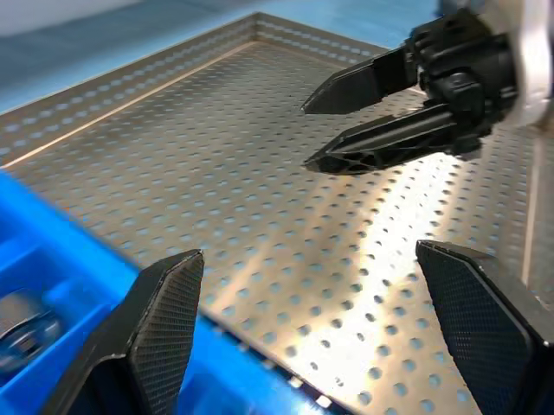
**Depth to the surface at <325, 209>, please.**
29.4 cm

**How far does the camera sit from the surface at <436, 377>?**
20.5 cm

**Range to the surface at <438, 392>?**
19.8 cm

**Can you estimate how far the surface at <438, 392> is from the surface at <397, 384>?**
2.5 cm

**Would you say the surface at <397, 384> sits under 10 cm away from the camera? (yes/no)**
no

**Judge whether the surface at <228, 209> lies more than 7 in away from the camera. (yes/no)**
yes

